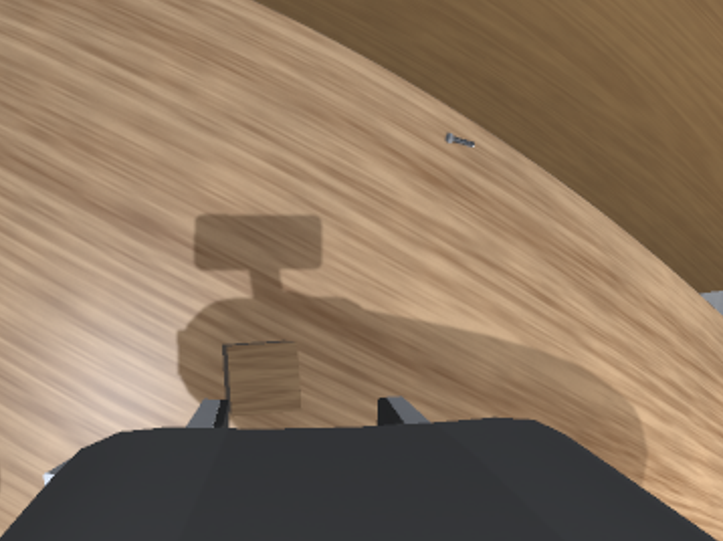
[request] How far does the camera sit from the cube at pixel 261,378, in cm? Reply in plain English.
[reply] From the lens, the cube at pixel 261,378 is about 23.7 centimeters away.
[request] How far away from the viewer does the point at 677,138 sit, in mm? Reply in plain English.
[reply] In this image, the depth of the point at 677,138 is roughly 644 millimeters.
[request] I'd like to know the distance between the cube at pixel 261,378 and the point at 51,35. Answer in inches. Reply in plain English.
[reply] distance from the cube at pixel 261,378 to the point at 51,35 is roughly 9.4 inches
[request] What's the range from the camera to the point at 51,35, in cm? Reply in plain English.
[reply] The depth of the point at 51,35 is 25.0 centimeters.
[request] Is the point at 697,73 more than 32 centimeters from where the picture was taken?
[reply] Yes
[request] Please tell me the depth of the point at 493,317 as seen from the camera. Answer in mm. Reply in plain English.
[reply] From the lens, the point at 493,317 is about 323 millimeters away.
